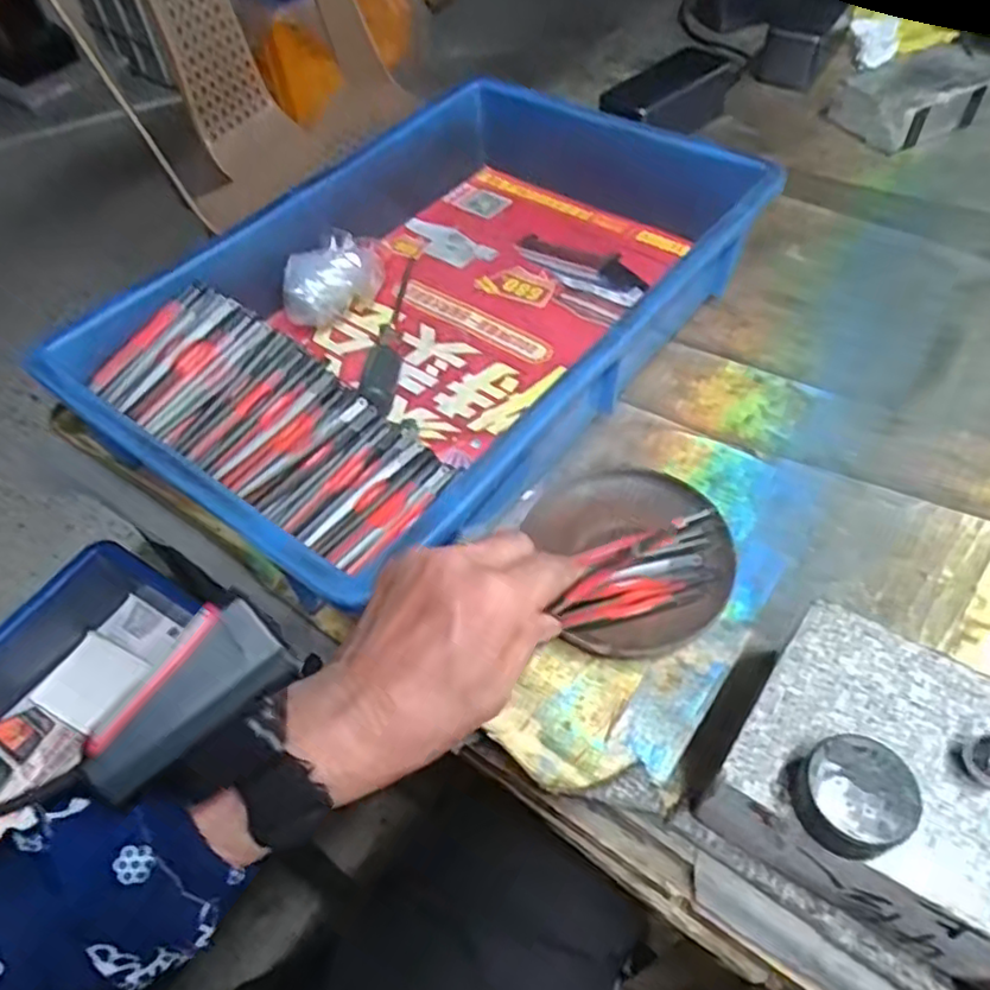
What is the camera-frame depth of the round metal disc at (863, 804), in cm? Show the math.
Edge pixels: (789, 796), (921, 796)
Real size across the line of sight ≈ 4.7 cm
Size in the image = 921 - 789 = 132 px
Focal length ≈ 730 px
Distance from the camera = focal length × real size / size in the image = 730 × 4.7 / 132 = 26.0 cm
